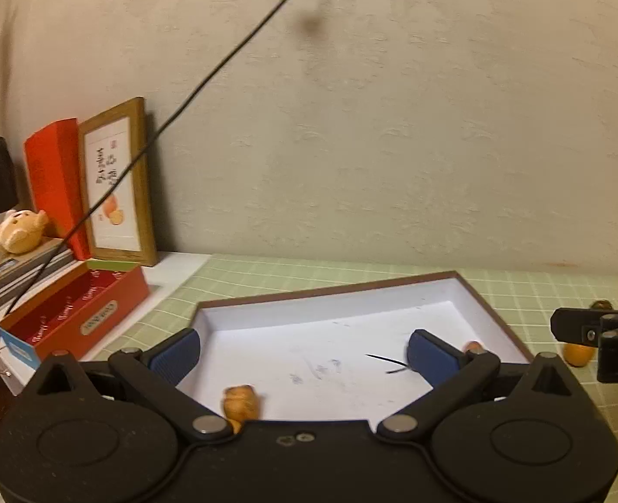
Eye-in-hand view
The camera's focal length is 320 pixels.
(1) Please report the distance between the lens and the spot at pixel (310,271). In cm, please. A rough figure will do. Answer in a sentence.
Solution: From the viewpoint of this photo, the spot at pixel (310,271) is 52 centimetres away.
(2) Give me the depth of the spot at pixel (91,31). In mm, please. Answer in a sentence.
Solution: The z-distance from the camera to the spot at pixel (91,31) is 534 millimetres.
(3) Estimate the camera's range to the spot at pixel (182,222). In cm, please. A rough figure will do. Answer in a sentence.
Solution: Along the camera's viewing axis, the spot at pixel (182,222) is 66 centimetres out.
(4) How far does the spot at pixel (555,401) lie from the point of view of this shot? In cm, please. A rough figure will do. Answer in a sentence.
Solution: The camera is separated from the spot at pixel (555,401) by 6 centimetres.
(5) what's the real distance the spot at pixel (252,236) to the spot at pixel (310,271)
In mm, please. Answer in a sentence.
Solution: Going straight from the spot at pixel (252,236) to the spot at pixel (310,271) covers 159 millimetres.
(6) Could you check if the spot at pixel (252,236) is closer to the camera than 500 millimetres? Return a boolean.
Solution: False
